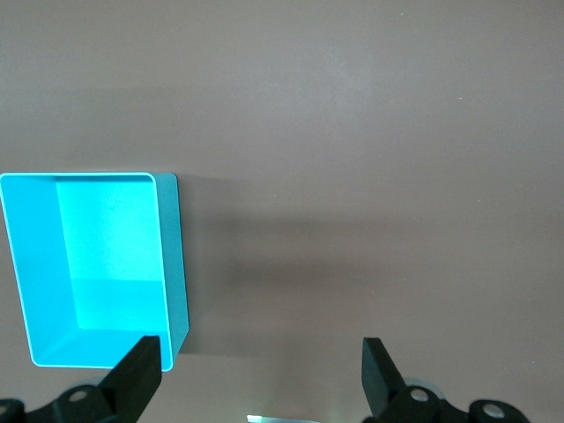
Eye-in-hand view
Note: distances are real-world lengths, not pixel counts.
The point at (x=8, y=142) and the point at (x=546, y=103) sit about thirty-five inches from each other.
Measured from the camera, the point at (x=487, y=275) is twenty-three inches away.
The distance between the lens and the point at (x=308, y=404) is twenty-six inches.
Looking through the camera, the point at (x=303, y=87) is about twenty-one inches away.
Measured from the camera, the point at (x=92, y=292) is twenty-five inches away.
